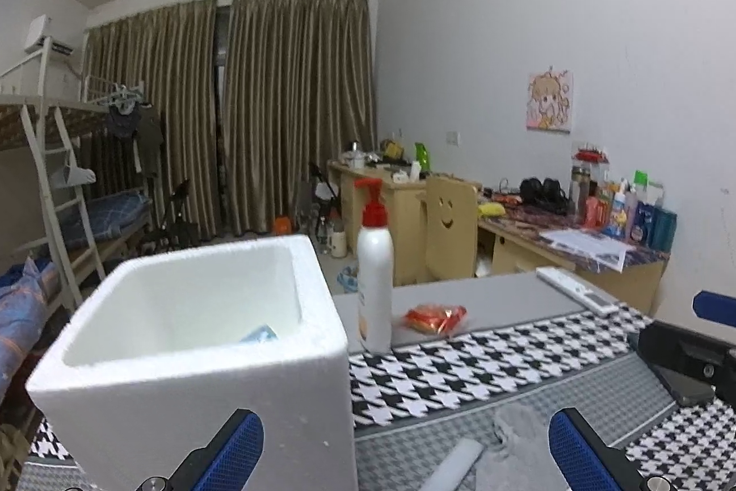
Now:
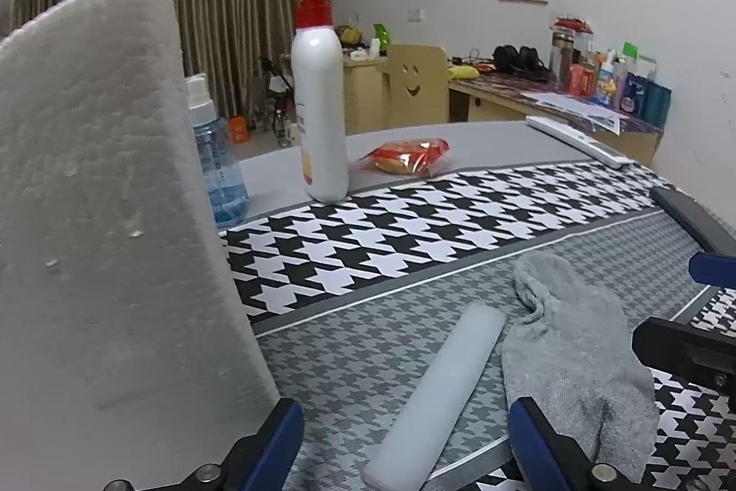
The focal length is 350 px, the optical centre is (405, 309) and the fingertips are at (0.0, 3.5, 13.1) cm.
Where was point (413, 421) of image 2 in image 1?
out of view
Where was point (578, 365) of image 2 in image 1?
[522, 475]
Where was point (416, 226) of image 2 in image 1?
[435, 380]
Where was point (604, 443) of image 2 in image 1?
out of view
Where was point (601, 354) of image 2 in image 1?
[537, 469]
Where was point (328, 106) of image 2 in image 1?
[382, 291]
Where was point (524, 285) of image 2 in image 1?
[498, 427]
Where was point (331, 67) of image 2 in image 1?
[386, 261]
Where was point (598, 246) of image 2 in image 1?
[565, 394]
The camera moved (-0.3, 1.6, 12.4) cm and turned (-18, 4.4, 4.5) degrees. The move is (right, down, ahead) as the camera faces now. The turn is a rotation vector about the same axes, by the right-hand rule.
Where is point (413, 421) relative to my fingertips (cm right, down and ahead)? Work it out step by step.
Match in image 1: out of view, so can't triangulate
Depth ≈ 12.8 cm
Right of the camera ≈ 0.3 cm
Down from the camera ≈ 4.3 cm
From the fingertips = (right, down, depth) − fingertips = (0.3, 4.3, 12.8) − (0.0, 3.5, 13.1) = (0.3, 0.8, -0.3) cm
Between the fingers? yes
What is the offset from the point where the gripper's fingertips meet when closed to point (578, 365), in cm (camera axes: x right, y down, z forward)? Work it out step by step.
Match in image 1: (522, 475)
Lens distortion: too large to triangulate
Depth ≈ 15.0 cm
Right of the camera ≈ 8.2 cm
Down from the camera ≈ 2.6 cm
From the fingertips = (right, down, depth) − fingertips = (8.2, 2.6, 15.0) − (0.0, 3.5, 13.1) = (8.2, -0.9, 1.9) cm
Between the fingers? no
